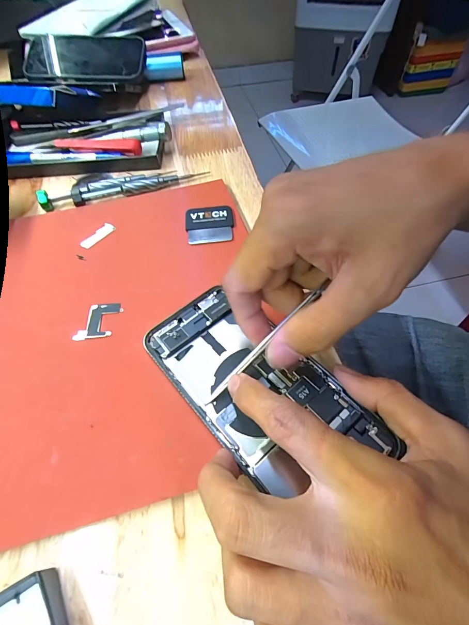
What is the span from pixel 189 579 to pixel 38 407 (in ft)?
0.401

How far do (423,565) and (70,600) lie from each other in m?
0.149

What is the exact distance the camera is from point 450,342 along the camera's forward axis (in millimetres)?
378

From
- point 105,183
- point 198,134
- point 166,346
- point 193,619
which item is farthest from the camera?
point 198,134

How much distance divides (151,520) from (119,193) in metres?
0.262

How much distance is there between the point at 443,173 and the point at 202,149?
0.881ft

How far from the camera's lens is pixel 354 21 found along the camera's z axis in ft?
4.379

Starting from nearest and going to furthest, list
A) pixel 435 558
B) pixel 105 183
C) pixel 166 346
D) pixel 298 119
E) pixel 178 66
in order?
pixel 435 558, pixel 166 346, pixel 105 183, pixel 178 66, pixel 298 119

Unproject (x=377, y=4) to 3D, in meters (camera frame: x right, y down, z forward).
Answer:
(0.570, -1.223, 1.272)

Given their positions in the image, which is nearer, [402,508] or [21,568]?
[402,508]

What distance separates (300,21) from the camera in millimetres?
1394

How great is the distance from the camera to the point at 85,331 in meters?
0.213

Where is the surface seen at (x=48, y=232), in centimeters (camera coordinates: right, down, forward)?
(-15.6, -6.7, 26.9)

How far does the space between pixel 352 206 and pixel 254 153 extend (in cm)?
174.4

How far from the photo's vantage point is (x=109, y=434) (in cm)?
17.7

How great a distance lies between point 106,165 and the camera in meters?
0.318

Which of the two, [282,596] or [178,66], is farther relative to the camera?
[178,66]

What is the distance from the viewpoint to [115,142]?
325 mm

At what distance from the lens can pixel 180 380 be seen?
7.56 inches

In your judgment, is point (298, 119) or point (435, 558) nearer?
point (435, 558)

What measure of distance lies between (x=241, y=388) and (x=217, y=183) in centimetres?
21.6

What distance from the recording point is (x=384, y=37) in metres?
1.399

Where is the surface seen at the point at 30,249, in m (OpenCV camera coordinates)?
(-0.164, -0.050, 0.257)
